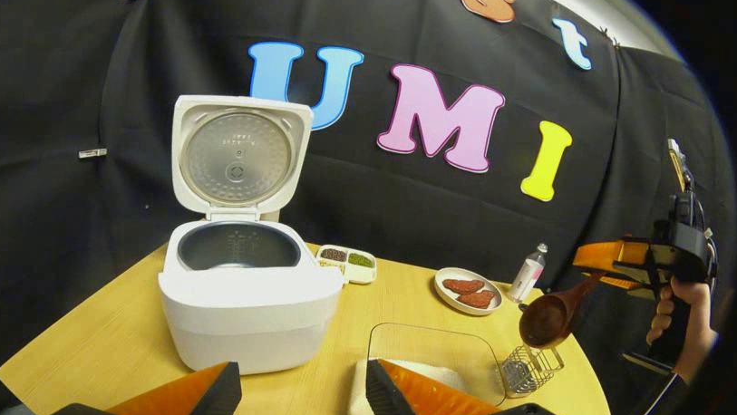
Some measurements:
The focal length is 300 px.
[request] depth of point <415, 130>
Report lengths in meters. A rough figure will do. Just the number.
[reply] 0.82
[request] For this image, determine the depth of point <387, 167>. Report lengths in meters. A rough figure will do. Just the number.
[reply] 0.85
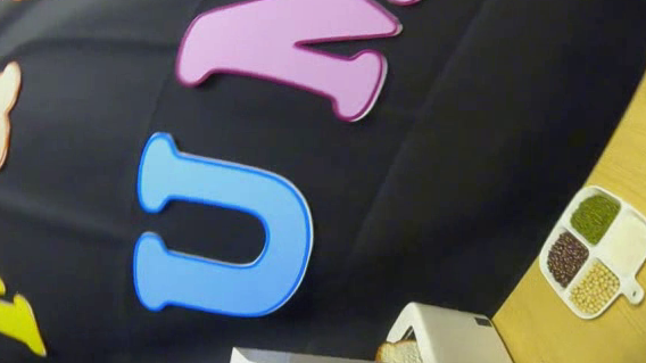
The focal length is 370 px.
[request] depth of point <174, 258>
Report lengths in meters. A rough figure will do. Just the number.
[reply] 0.54
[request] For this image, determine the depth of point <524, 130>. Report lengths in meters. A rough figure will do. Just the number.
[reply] 0.49
